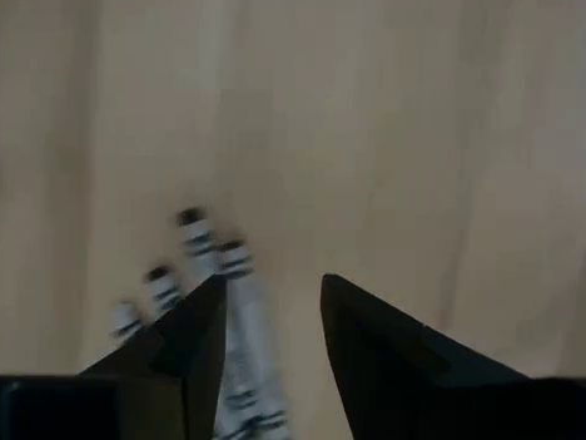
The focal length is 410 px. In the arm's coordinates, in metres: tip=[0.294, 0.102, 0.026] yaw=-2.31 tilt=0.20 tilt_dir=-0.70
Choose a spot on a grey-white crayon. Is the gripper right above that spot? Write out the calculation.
Grey-white crayon: pixel (244, 295)
Where the gripper would land: (270, 252)
Offset right in the image ≈ -0.010 m
Offset up in the image ≈ -0.014 m
Image right, in the arm's axes = (cos(yaw), sin(yaw)) = (cos(-2.31), sin(-2.31)) = (-0.674, -0.739)
Image up, in the arm's axes = (-sin(yaw), cos(yaw)) = (0.739, -0.674)
Move = offset right × image right + offset up × image up = -0.010 × (-0.674, -0.739) + (-0.014) × (0.739, -0.674) = (-0.004, 0.017) m
Goal = tip + move = (0.294, 0.102) + (-0.004, 0.017) = (0.290, 0.119) m
Distance to move = √((-0.004)² + 0.017²) = 0.017 m
Lined up (within 0.02 m)? 0.017 < 0.02, so yes
